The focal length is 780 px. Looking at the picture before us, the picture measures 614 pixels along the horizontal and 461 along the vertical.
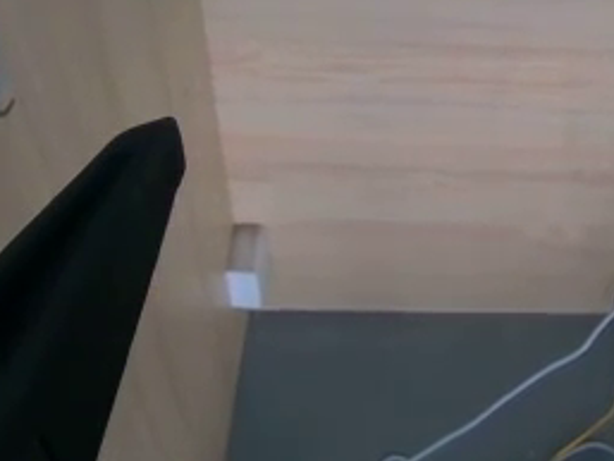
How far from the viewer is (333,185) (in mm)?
1007

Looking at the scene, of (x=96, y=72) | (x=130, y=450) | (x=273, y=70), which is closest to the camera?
(x=96, y=72)

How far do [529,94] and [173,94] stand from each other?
0.402 meters

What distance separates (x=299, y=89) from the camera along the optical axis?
34.91 inches

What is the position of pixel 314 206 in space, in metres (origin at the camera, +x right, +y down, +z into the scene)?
(0.013, -0.030, 1.042)

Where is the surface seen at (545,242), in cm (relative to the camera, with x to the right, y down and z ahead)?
(33.8, 2.0, 107.4)

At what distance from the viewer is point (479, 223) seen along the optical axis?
1051 mm

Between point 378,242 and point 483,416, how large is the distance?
0.289 metres

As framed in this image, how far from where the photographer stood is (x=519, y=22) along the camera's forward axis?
0.798 meters

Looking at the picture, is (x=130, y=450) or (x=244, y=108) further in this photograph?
(x=244, y=108)

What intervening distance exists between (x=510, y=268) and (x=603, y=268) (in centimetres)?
13.9

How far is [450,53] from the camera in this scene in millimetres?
837

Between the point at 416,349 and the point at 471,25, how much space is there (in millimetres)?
536

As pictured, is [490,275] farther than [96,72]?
Yes

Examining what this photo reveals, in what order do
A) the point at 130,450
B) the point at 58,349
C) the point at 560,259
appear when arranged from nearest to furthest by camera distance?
the point at 58,349 < the point at 130,450 < the point at 560,259

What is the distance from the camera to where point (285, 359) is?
1.174 metres

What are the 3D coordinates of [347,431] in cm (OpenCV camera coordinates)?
(6.1, 27.8, 110.7)

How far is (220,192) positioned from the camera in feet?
3.181

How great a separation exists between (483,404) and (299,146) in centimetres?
46.5

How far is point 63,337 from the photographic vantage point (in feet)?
0.306

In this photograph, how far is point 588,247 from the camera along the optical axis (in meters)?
1.076

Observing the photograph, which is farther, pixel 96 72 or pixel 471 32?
pixel 471 32

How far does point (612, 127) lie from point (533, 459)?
473 mm
